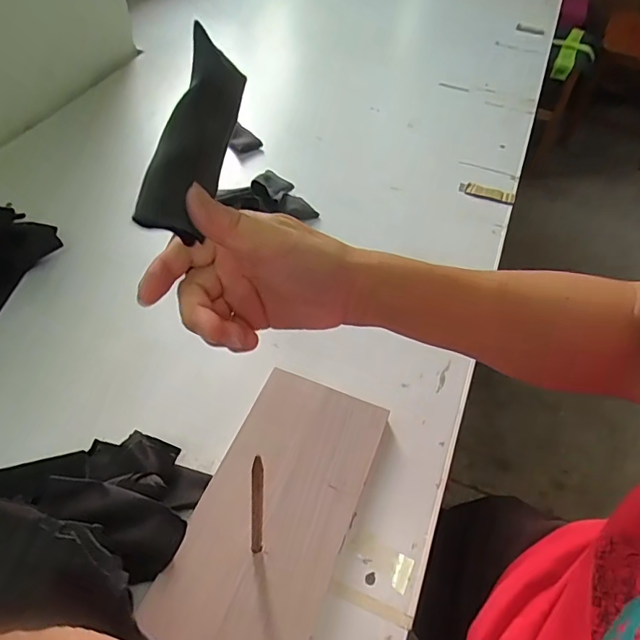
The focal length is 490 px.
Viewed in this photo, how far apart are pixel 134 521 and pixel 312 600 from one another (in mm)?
145

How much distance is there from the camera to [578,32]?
1.501 meters

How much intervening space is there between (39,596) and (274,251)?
269 mm

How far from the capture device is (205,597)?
1.167 feet

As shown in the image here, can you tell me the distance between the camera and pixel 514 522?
1.678 ft

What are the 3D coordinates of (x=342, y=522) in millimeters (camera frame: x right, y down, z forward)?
(18, 164, 398)

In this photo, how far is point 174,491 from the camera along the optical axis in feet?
1.346

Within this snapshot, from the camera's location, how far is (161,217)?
243mm

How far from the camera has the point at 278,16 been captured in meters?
1.047

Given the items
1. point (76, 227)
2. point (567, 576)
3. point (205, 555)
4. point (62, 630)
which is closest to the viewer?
point (62, 630)

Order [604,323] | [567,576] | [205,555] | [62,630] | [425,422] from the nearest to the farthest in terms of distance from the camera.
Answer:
[62,630] < [604,323] < [567,576] < [205,555] < [425,422]

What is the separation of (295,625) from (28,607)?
0.176m

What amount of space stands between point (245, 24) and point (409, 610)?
1210mm

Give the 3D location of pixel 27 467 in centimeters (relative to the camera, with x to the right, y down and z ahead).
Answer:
(-23.9, 12.1, 40.4)

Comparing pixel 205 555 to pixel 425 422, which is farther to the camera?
pixel 425 422

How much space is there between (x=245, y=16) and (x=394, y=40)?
18.31 inches

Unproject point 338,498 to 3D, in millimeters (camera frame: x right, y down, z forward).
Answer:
(15, 147, 406)

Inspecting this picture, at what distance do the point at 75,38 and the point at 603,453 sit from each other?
1.431 meters

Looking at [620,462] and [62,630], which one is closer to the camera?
[62,630]

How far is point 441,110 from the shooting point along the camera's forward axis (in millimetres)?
874

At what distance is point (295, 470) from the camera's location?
0.410 meters

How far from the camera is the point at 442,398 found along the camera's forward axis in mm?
490
